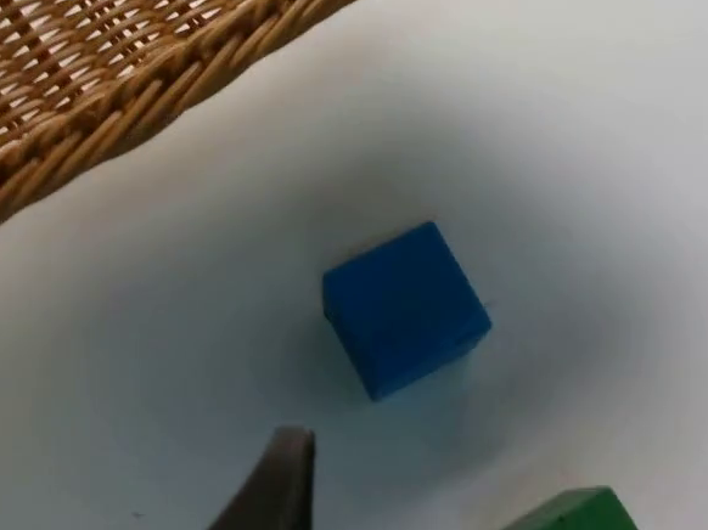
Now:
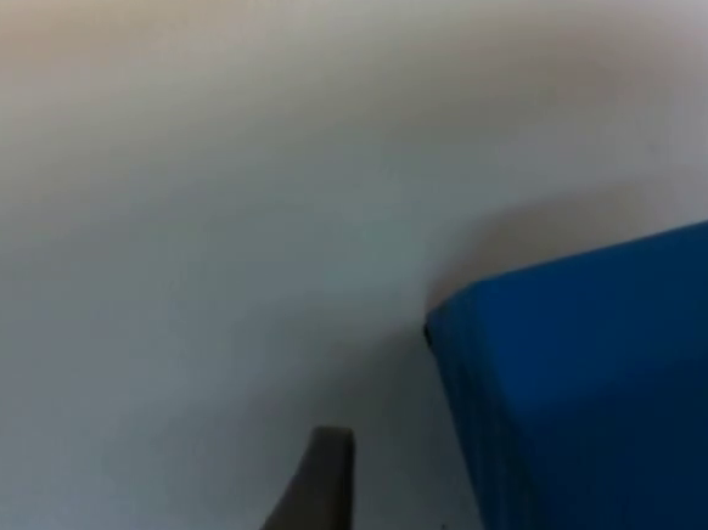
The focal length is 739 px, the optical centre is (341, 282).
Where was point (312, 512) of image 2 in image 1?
on the gripper
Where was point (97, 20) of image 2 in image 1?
[138, 201]
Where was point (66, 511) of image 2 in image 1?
[174, 423]
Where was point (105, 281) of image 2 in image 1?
[168, 319]
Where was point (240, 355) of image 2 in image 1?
[238, 338]
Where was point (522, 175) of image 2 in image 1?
[352, 230]
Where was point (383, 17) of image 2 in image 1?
[272, 172]
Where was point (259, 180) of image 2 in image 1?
[230, 258]
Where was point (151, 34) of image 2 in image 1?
[165, 203]
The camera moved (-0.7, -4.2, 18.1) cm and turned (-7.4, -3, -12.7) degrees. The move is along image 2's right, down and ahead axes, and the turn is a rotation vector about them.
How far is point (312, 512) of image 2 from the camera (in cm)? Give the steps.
In image 1: it moves with the camera, so can't triangulate
Depth ≈ 8.6 cm
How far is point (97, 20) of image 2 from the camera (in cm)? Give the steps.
In image 1: (138, 201)
Lens distortion: small
Corrected for the turn = (138, 201) rotated by (7.4, 3, 12.7) degrees = (208, 65)
Shift in x = 208 - 97 = 111 px
Pixels from centre = 208 - 341 = -133 px
Depth = (focal length * move right - pixels from centre * move ahead) / shift = (739 * (-0.7) - (-133) * 18.1) / 111 = (-517.3 - (-2407.3)) / 111 = 1890 / 111 = 17.0 cm
